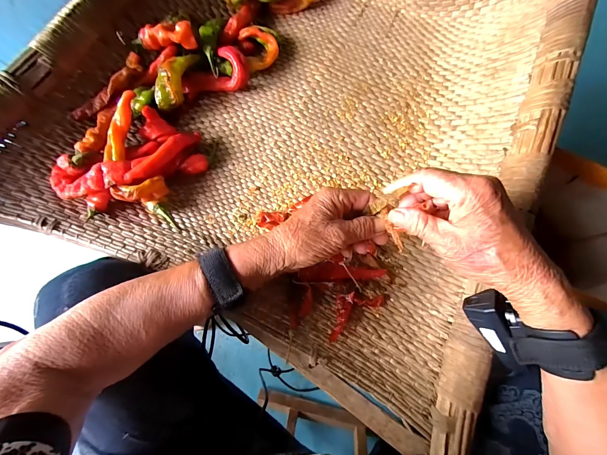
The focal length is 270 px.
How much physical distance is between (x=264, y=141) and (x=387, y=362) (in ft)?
1.064

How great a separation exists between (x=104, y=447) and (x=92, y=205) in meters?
0.251

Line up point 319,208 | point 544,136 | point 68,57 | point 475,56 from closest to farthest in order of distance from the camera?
point 319,208 < point 544,136 < point 68,57 < point 475,56

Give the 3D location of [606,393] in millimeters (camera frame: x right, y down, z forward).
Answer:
(203, 112, 184)

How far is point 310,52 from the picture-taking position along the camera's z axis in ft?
1.452

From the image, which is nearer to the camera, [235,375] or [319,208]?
[319,208]

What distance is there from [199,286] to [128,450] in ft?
0.584

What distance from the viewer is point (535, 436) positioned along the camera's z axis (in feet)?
0.798

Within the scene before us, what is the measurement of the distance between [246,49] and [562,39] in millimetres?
410

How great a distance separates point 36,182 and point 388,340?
1.515 feet

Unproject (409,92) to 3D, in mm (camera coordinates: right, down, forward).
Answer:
(164, -210, 425)

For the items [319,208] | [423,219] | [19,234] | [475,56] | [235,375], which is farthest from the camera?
[235,375]

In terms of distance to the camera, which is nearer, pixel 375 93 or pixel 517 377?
pixel 517 377

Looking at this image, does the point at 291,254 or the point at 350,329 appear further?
the point at 350,329

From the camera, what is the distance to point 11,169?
32.0 centimetres

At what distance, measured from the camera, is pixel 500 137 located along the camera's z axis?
1.120 ft

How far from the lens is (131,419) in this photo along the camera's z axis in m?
0.261

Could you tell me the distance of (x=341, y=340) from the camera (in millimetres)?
316

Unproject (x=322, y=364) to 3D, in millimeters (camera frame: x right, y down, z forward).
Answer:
(21, 151, 303)

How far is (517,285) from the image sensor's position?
0.628 feet

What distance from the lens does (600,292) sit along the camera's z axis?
0.539 m

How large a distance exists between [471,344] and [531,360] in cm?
7.6

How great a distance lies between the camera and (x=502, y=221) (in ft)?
0.630
